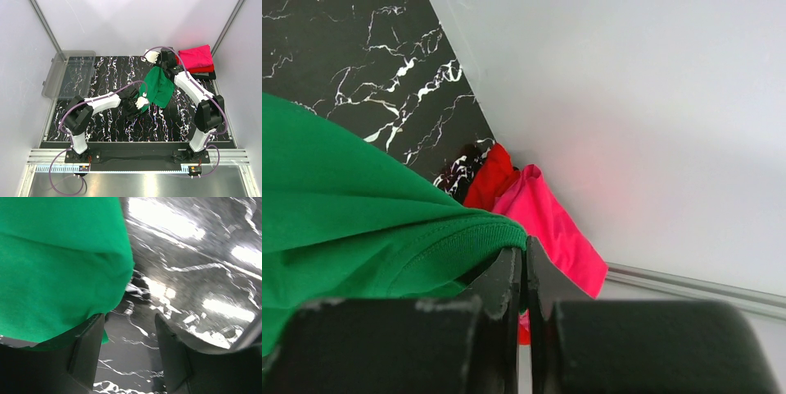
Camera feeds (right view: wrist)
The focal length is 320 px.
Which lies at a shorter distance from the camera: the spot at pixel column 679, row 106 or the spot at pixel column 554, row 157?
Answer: spot at pixel column 679, row 106
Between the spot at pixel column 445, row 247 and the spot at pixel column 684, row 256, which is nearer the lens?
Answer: spot at pixel column 445, row 247
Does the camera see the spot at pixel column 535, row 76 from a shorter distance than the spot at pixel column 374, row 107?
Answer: No.
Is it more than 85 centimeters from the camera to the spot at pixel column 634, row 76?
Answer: No.
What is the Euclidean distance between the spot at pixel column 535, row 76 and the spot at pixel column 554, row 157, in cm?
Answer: 12.6
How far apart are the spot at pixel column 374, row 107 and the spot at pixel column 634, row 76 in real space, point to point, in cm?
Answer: 28.0
